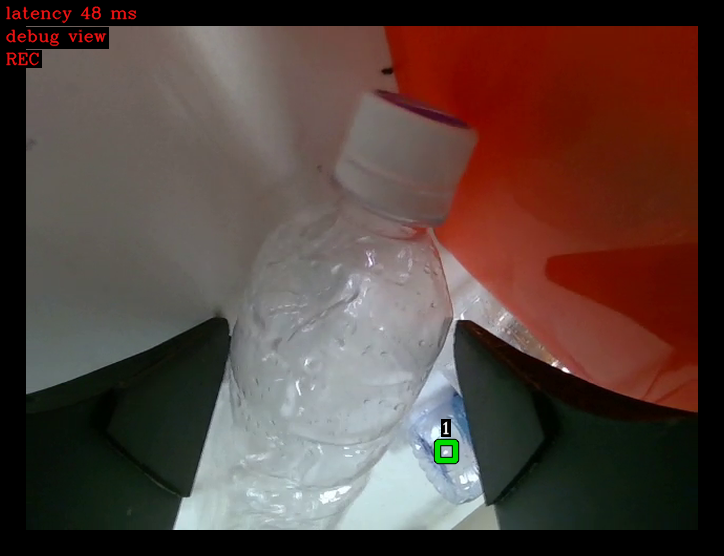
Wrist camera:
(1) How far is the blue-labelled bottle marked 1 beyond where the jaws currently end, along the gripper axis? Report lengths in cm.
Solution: 0.9 centimeters.
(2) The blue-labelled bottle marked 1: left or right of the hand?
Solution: Right.
